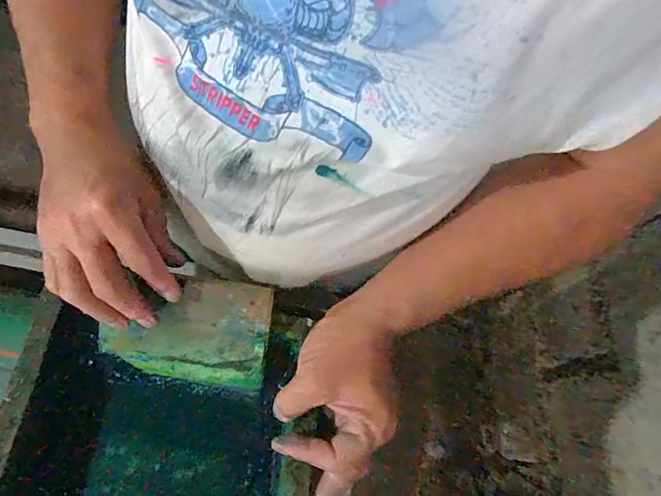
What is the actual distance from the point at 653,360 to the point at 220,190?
0.87 m

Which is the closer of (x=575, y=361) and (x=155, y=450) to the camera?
(x=155, y=450)

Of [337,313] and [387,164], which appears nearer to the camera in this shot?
[387,164]

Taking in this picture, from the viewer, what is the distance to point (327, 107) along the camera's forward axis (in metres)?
0.30

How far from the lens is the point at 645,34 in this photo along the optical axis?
0.24 metres

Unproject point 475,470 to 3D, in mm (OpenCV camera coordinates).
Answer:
(364, 587, 1271)

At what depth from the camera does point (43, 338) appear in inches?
13.68

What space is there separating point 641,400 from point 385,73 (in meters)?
0.88

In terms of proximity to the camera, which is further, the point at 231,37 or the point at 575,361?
the point at 575,361

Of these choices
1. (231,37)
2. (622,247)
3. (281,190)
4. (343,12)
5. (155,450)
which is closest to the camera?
(343,12)

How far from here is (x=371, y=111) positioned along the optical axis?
0.29m

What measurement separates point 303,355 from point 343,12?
23.3cm

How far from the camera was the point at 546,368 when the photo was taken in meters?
1.12

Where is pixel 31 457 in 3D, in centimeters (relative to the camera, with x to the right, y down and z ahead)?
(-23.2, 16.3, 32.1)

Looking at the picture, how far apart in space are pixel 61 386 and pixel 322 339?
21.9 centimetres

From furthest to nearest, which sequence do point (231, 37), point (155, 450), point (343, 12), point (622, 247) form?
1. point (622, 247)
2. point (155, 450)
3. point (231, 37)
4. point (343, 12)

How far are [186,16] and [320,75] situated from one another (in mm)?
91

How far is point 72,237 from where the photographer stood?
0.980 ft

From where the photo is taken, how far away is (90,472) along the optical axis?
0.34 m

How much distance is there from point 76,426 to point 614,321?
97.8cm

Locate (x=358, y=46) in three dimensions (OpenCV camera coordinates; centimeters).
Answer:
(1.2, -10.4, 25.1)

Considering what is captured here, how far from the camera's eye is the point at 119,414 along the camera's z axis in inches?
14.38

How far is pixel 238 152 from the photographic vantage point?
307mm
